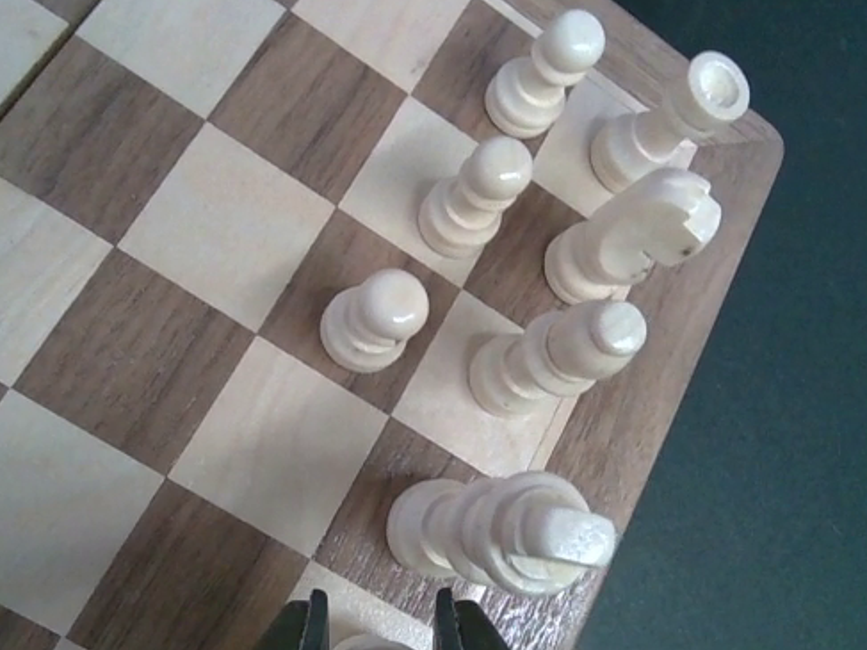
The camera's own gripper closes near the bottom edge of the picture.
| the tan-and-brown checked board @ (89, 442) alignment move from the gripper's centerline | left by 2.0 inches, then up by 0.5 inches |
| the pale cream wooden chessman @ (704, 100) alignment move from the gripper's centerline | right by 2.3 inches, then up by 2.6 inches |
| the pawn @ (458, 219) alignment move from the gripper's centerline | right by 0.5 inches, then up by 1.7 inches |
| the tan-and-brown checked board @ (89, 442) approach depth from the jaw tips | 1.2 inches |
